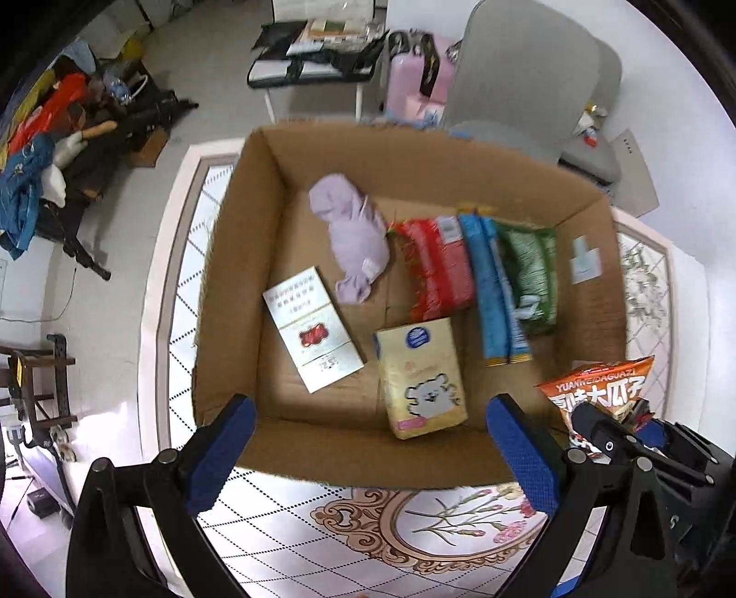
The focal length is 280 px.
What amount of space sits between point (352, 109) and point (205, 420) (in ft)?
4.68

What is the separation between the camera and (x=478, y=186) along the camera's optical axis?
9.57 inches

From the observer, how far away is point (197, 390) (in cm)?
15.4

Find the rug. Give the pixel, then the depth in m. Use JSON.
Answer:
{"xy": [414, 525], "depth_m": 0.259}

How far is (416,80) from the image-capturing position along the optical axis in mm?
666

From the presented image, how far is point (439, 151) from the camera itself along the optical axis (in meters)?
0.20

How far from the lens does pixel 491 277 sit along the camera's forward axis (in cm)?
23.8

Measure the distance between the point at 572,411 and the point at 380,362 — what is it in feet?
0.51

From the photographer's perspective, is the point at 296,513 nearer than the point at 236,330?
No

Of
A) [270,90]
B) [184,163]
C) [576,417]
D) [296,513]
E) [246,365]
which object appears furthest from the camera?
[270,90]

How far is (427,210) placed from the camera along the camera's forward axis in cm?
28.7

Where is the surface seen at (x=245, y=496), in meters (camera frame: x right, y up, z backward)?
(-0.146, -0.214, -0.256)

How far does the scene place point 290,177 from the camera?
0.26m

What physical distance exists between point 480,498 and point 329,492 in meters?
0.18

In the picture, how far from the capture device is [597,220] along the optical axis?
0.21 metres

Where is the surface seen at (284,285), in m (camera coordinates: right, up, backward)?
(-0.082, 0.026, -0.258)

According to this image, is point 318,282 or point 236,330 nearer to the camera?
point 236,330

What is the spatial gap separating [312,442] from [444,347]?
0.440 feet
